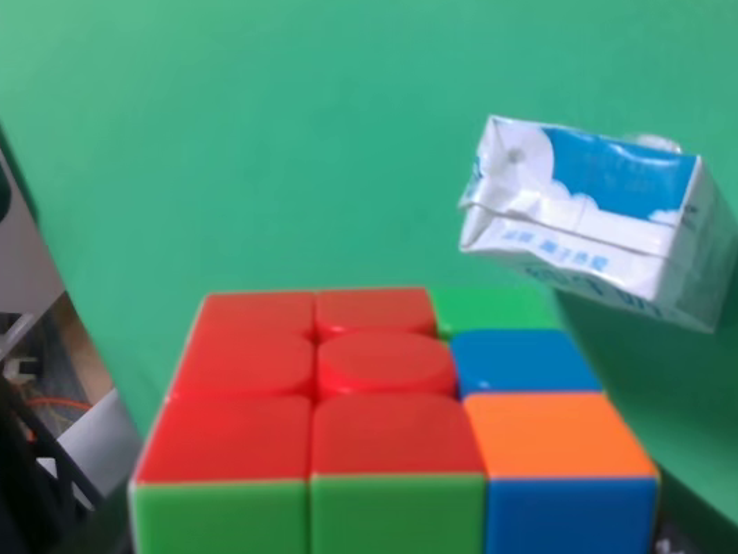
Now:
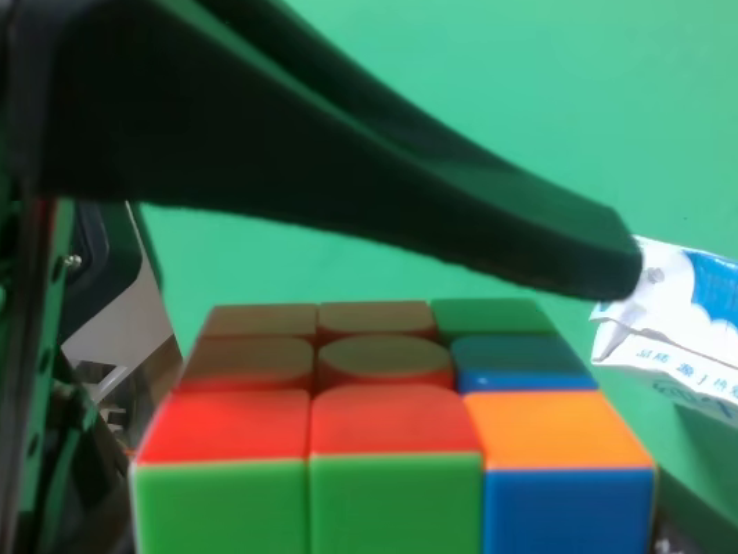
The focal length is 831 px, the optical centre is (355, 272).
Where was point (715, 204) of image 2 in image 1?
[586, 87]
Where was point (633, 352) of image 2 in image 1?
[499, 235]
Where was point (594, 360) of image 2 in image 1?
[462, 247]
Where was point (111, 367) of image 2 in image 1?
[16, 316]
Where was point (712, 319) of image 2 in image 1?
[571, 193]
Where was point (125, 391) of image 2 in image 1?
[34, 339]
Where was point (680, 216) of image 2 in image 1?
[553, 103]
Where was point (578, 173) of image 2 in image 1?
[453, 67]
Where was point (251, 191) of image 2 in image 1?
moved
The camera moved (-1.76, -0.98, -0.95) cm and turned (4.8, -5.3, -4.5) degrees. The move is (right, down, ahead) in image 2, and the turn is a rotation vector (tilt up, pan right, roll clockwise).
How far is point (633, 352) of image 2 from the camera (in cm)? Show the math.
Same point in image 1: (499, 235)
Lens distortion: small
Corrected for the turn = (499, 235) rotated by (-4.8, 5.3, 4.5) degrees = (580, 319)
Disparity in x = 580 - 633 = -53 px
Pixels from centre = 580 - 355 = 225 px
Depth = (focal length · move right - pixels from centre · move ahead) / disparity = (831 · (-1.76) - 225 · (-0.95)) / (-53) = (-1462.56 - (-213.75)) / (-53) = -1248.81 / (-53) = 23.6 cm
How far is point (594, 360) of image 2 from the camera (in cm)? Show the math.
Same point in image 1: (462, 247)
Lens distortion: small
Corrected for the turn = (462, 247) rotated by (-4.8, 5.3, 4.5) degrees = (540, 329)
Disparity in x = 540 - 594 = -54 px
Pixels from centre = 540 - 355 = 185 px
Depth = (focal length · move right - pixels from centre · move ahead) / disparity = (831 · (-1.76) - 185 · (-0.95)) / (-54) = (-1462.56 - (-175.75)) / (-54) = -1286.81 / (-54) = 23.8 cm
